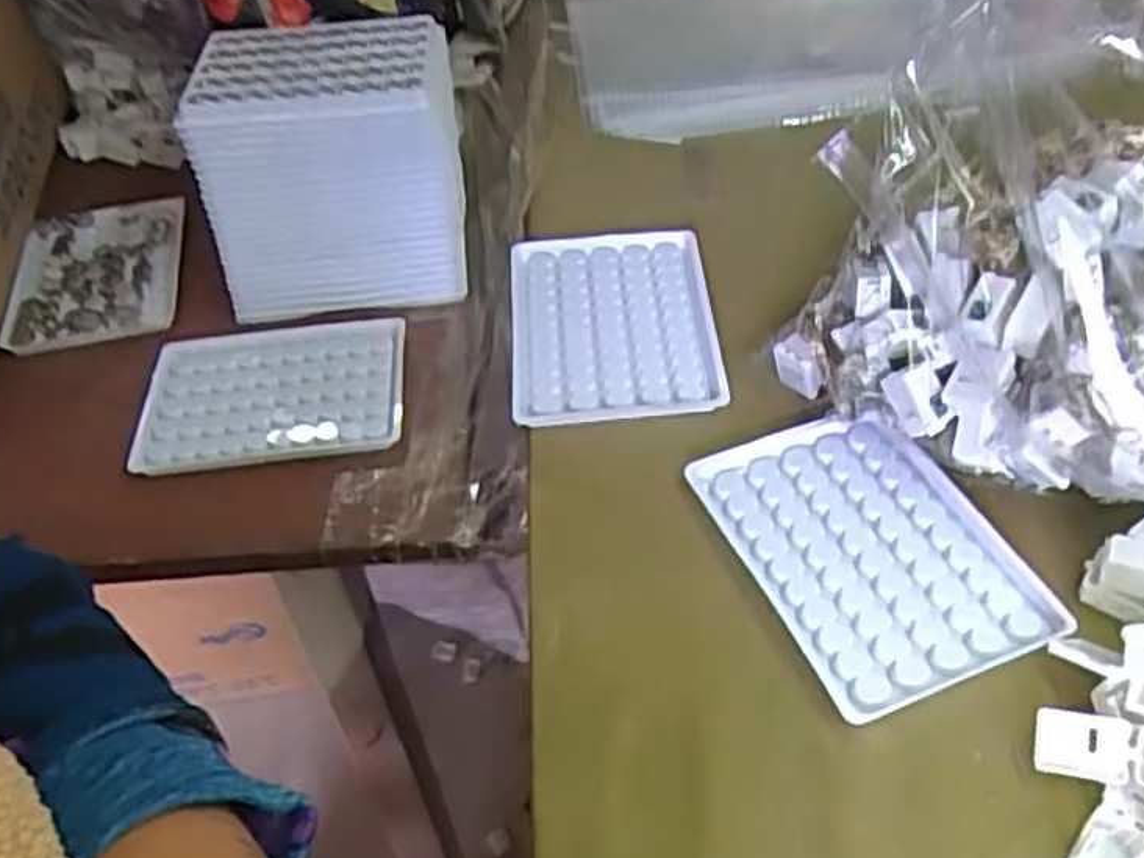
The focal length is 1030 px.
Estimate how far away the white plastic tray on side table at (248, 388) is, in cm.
52.7
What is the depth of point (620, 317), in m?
0.479
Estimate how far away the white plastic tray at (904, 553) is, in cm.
39.0
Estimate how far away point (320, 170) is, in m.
0.509
